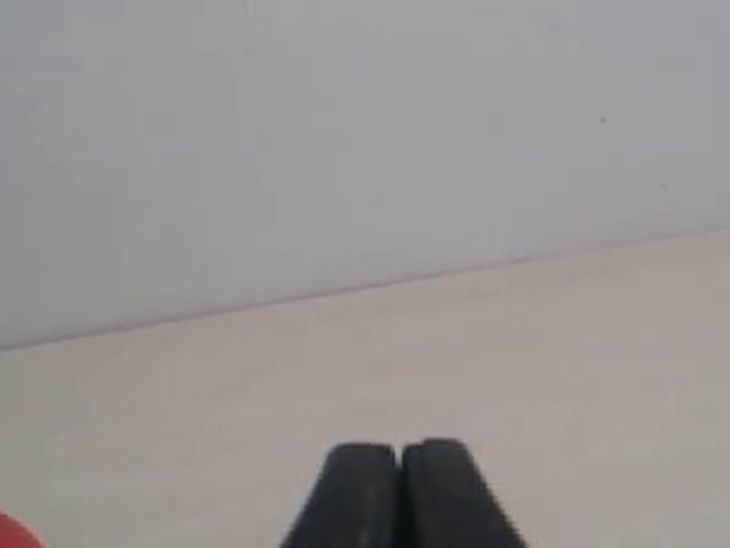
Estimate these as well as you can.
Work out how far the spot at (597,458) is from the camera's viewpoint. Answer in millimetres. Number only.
502
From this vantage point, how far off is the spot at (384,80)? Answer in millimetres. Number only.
656
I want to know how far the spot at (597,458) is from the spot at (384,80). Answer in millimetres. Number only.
257
